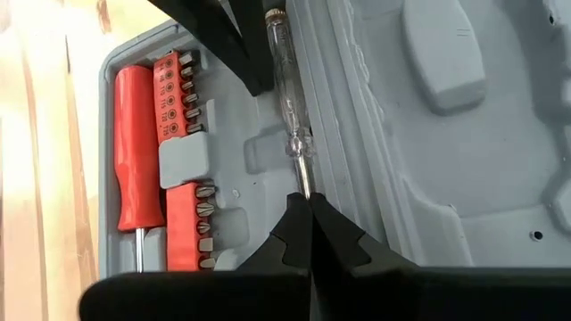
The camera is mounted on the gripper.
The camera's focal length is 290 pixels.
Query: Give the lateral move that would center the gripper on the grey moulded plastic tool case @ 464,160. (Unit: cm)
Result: 6.3 cm right
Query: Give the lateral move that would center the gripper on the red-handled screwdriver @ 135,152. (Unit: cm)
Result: 8.7 cm left
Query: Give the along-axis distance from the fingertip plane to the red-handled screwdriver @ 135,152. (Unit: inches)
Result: ~1.8 in
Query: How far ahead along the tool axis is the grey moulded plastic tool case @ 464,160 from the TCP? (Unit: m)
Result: ~0.014 m
